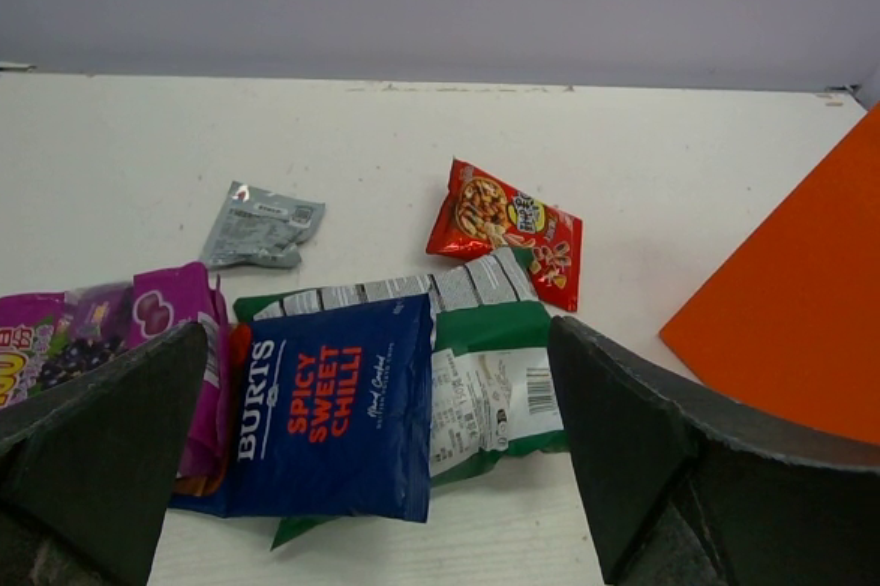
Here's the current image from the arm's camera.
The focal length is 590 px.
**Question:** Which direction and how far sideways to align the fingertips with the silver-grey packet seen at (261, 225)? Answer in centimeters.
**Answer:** 12.0 left

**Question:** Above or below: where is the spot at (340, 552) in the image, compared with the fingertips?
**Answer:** below

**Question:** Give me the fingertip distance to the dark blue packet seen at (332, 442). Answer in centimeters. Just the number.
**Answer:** 21.6

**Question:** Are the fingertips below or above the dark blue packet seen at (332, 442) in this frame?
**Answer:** above

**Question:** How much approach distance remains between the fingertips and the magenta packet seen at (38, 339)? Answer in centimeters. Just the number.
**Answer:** 11.6

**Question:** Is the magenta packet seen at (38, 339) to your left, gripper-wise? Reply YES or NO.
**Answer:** YES

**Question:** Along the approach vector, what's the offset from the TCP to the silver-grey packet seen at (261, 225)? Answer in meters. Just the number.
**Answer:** 0.266

